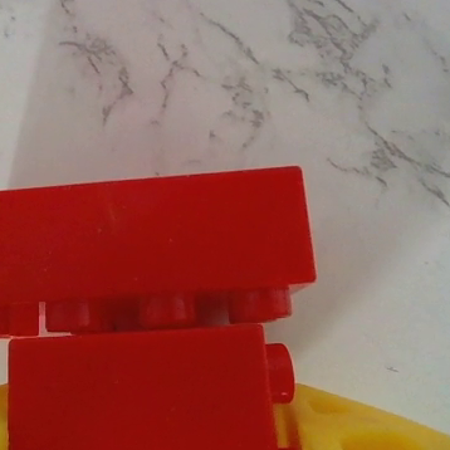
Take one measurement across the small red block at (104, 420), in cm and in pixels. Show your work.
Actual span ≈ 3.9 cm
Endpoints: (9, 420), (274, 420)
Span in pixels = 274 - 9 = 265 px
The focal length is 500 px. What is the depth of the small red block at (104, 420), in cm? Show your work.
Distance from the camera = focal length * actual span / span in pixels = 500 * 3.9 / 265 = 7.4 cm
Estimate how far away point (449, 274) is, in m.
0.103
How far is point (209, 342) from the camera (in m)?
0.073
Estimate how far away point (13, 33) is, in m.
0.128
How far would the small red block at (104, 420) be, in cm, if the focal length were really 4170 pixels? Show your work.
Distance from the camera = focal length * actual span / span in pixels = 4170 * 3.9 / 265 = 61.4 cm
